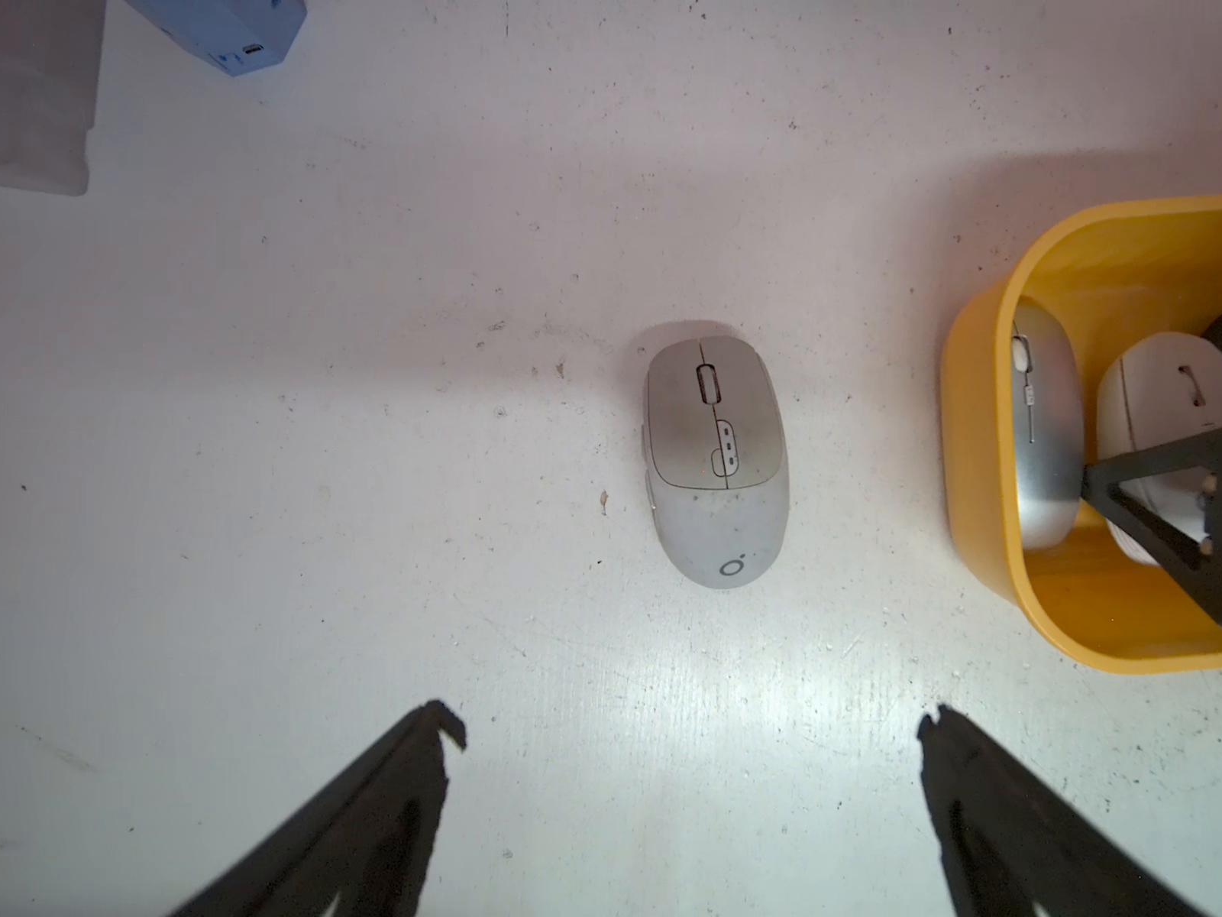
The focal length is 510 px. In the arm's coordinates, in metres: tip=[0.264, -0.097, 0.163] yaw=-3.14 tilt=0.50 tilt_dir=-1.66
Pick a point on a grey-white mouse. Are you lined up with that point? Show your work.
Grey-white mouse: pixel (713, 418)
Where the gripper would land: (666, 570)
Gap right in the image ≈ 0.019 m
Gap up in the image ≈ 0.067 m
Image right, in the arm's axes = (cos(yaw), sin(yaw)) = (cos(-3.14), sin(-3.14)) = (-1.000, -0.002)
Image up, in the arm's axes = (-sin(yaw), cos(yaw)) = (0.002, -1.000)
Move = gap right · image right + gap up · image up = 0.019 · (-1.000, -0.002) + 0.067 · (0.002, -1.000) = (-0.019, -0.067) m
New position = tip + move = (0.264, -0.097) + (-0.019, -0.067) = (0.245, -0.164) m
Distance to move = √((-0.019)² + (-0.067)²) = 0.070 m
Lined up (within 0.02 m)? 0.070 ≥ 0.02, so no
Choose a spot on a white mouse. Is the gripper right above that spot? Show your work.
White mouse: pixel (1166, 390)
Where the gripper would land: (666, 570)
Gap right in the image ≈ 0.217 m
Gap up in the image ≈ 0.079 m
Image right, in the arm's axes = (cos(yaw), sin(yaw)) = (cos(-3.14), sin(-3.14)) = (-1.000, -0.002)
Image up, in the arm's axes = (-sin(yaw), cos(yaw)) = (0.002, -1.000)
Move = gap right · image right + gap up · image up = 0.217 · (-1.000, -0.002) + 0.079 · (0.002, -1.000) = (-0.217, -0.079) m
New position = tip + move = (0.264, -0.097) + (-0.217, -0.079) = (0.047, -0.176) m
Distance to move = √((-0.217)² + (-0.079)²) = 0.231 m
Lined up (within 0.02 m)? 0.231 ≥ 0.02, so no
